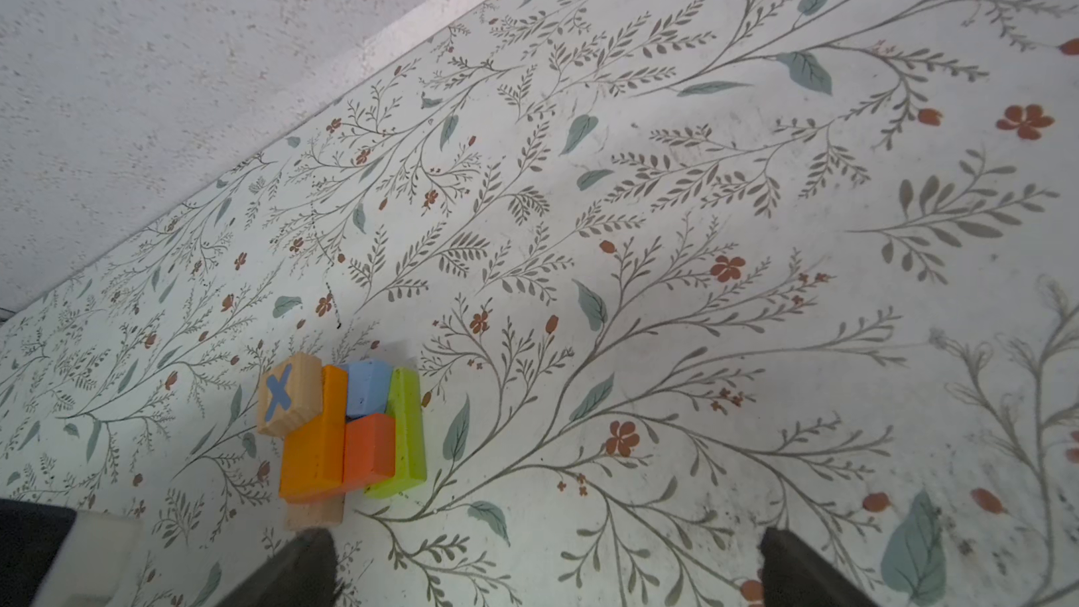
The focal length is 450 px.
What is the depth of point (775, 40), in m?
0.253
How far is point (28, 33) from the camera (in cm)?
40.2
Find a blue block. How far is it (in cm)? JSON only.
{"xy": [370, 372], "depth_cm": 24.3}
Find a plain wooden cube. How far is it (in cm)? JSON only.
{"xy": [304, 386], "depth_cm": 22.2}
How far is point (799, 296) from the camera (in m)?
0.195
